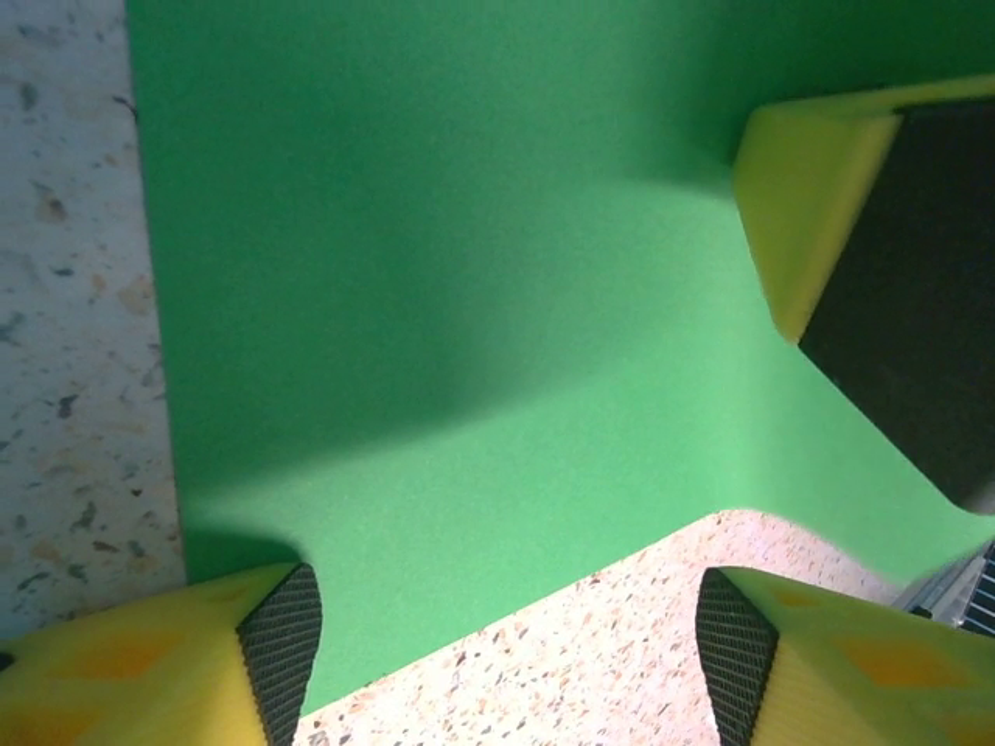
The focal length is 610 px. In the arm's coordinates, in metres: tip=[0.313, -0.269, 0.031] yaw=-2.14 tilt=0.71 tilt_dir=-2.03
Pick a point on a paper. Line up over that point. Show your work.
Paper: pixel (467, 311)
Going straight down, the gripper lands at: (434, 533)
Offset right in the image: about 0.007 m
Offset up in the image: about 0.040 m
Image right, in the arm's axes = (cos(yaw), sin(yaw)) = (cos(-2.14), sin(-2.14)) = (-0.539, -0.842)
Image up, in the arm's axes = (-sin(yaw), cos(yaw)) = (0.842, -0.539)
Move = offset right * image right + offset up * image up = 0.007 * (-0.539, -0.842) + 0.040 * (0.842, -0.539) = (0.030, -0.027) m
Goal = tip + move = (0.313, -0.269) + (0.030, -0.027) = (0.343, -0.296) m
Distance to move = sqrt(0.030^2 + (-0.027)^2) = 0.040 m
Lined up already (within 0.02 m)? 0.040 >= 0.02, so no
